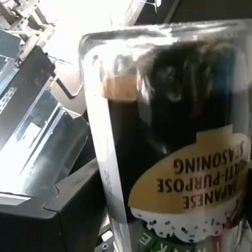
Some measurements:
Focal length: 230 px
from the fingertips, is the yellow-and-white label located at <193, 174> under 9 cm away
yes
